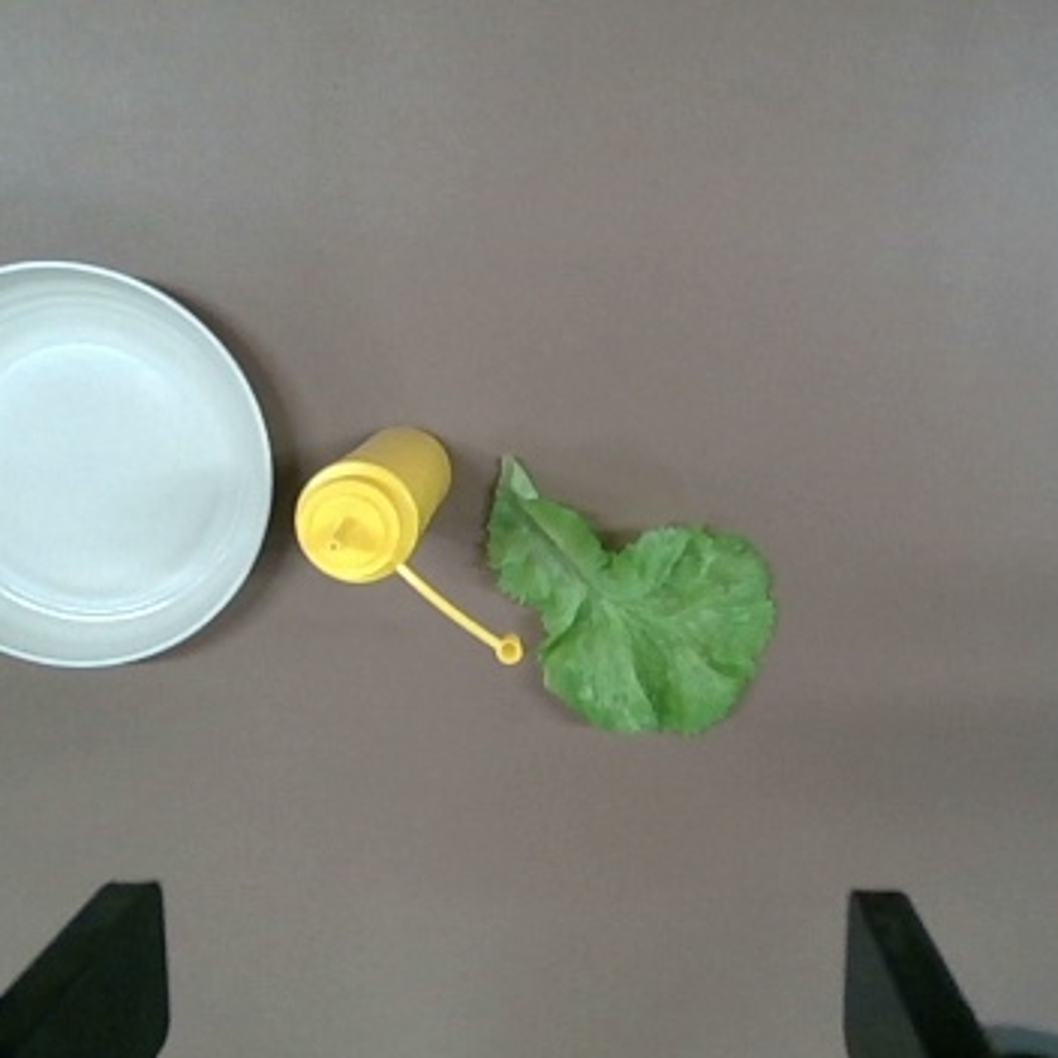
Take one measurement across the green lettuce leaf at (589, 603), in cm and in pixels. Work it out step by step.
True size: about 14.0 cm
Edges: (494, 570), (755, 661)
Apparent size = sqrt((755 - 494)^2 + (661 - 570)^2) = 276 px
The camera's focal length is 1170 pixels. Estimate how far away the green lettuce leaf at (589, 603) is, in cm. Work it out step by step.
Distance from the camera = focal length * true size / apparent size = 1170 * 14.0 / 276 = 59.3 cm
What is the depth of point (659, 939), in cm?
63.1
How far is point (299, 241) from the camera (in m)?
0.56
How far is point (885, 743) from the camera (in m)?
0.61
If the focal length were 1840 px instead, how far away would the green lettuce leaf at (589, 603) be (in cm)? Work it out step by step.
Distance from the camera = focal length * true size / apparent size = 1840 * 14.0 / 276 = 93.3 cm
